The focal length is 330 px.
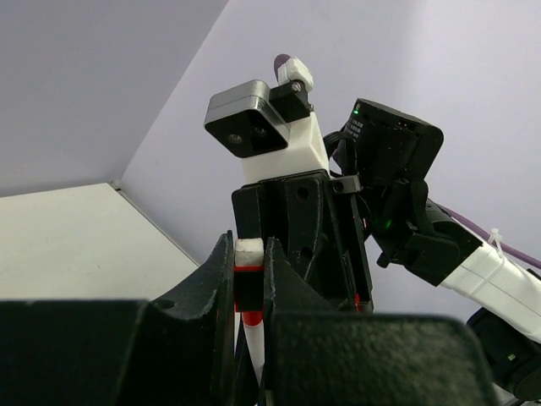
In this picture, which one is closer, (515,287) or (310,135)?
(310,135)

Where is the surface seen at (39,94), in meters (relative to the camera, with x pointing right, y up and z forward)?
(-0.368, 0.177, 0.523)

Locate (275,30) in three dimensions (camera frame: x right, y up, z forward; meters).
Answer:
(0.013, 0.381, 0.720)

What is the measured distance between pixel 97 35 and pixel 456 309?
0.87 m

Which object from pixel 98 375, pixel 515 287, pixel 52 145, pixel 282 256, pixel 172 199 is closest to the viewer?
pixel 98 375

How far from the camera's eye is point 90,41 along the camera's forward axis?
534 mm

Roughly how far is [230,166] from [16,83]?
16.94 inches

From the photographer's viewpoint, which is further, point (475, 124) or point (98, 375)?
point (475, 124)

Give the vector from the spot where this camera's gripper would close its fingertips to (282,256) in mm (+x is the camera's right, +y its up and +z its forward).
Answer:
(11, 0, -33)

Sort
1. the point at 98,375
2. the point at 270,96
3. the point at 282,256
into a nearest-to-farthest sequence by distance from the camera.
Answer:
1. the point at 98,375
2. the point at 282,256
3. the point at 270,96

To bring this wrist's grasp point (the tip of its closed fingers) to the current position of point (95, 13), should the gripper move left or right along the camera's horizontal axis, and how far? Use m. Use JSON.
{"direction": "left", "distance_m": 0.263}

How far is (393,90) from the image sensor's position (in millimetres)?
673

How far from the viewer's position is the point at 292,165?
20.7 centimetres

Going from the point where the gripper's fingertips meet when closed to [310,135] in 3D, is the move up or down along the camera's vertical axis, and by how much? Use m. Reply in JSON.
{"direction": "up", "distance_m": 0.059}

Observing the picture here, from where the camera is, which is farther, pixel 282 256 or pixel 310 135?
pixel 310 135

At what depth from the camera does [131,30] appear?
1.906 ft

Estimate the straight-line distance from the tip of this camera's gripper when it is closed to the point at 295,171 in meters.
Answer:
0.07

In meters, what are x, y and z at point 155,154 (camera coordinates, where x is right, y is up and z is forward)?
(-0.291, 0.131, 0.848)

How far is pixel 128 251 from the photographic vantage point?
2.248ft

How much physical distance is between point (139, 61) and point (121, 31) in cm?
8.4

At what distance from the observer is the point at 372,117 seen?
0.765 ft

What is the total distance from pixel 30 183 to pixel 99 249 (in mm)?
187

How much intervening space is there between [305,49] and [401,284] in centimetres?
55.8

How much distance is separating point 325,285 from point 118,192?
2.596 ft

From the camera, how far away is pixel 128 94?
0.69m

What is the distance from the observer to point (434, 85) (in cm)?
65.1

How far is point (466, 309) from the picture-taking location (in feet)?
2.33
